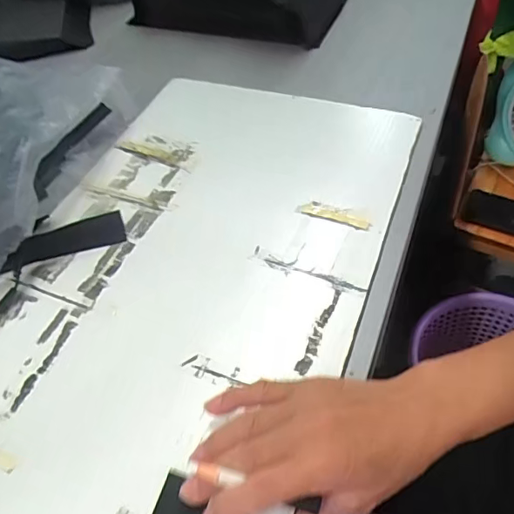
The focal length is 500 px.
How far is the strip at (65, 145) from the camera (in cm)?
55.6
